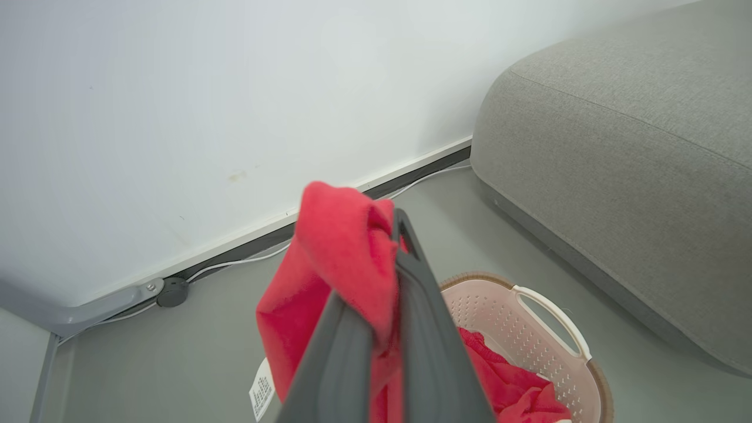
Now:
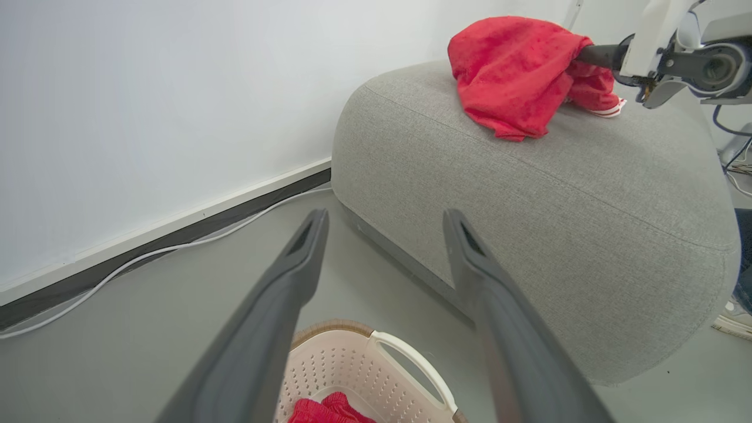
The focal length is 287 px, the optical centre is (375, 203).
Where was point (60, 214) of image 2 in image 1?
[284, 184]
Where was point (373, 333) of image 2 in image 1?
[515, 287]
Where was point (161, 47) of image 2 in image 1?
[349, 61]
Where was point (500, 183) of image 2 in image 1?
[656, 161]
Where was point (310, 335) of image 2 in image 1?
[457, 281]
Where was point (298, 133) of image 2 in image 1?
[441, 117]
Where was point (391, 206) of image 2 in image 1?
[533, 182]
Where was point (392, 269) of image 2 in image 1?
[527, 243]
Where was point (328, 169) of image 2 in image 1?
[467, 147]
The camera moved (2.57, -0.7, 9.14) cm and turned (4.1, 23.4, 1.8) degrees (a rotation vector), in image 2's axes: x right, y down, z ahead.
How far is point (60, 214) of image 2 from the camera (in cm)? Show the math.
In image 1: (284, 184)
Lens distortion: too large to triangulate
Depth by eye ≈ 34.8 cm
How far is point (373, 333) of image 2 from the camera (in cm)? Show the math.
In image 1: (515, 287)
Lens distortion: small
Without the rotation = (515, 287) rotated by (-4.1, -23.4, -1.8) degrees = (392, 298)
Parallax in y = 298 - 333 = -35 px
Pixels from centre = 298 - 203 = 95 px
Depth = (focal length × move down - pixels from centre × move ahead) / parallax = (287 × (-0.7) - 95 × 9.14) / (-35) = (-200.9 - 868.3) / (-35) = -1069.2 / (-35) = 30.5 cm
